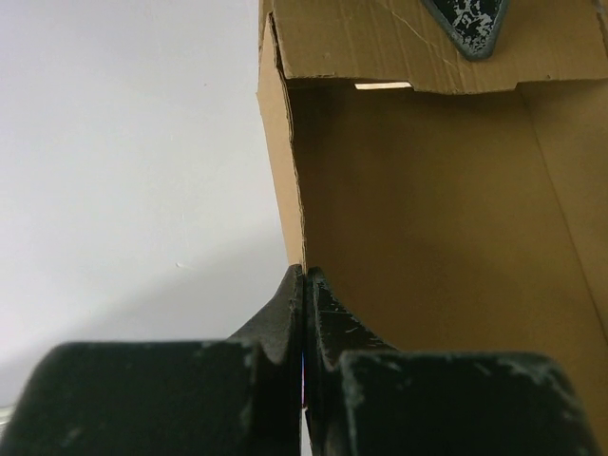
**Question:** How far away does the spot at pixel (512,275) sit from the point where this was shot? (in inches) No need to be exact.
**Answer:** Roughly 8 inches.

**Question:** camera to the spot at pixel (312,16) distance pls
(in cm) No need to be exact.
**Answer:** Roughly 16 centimeters.

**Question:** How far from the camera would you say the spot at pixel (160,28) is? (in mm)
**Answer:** Roughly 425 millimeters.

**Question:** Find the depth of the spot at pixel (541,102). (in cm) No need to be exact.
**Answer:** Roughly 23 centimeters.

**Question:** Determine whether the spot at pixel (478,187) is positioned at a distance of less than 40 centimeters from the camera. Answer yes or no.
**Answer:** Yes.

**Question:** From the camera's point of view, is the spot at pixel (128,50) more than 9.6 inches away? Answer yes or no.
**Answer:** Yes.

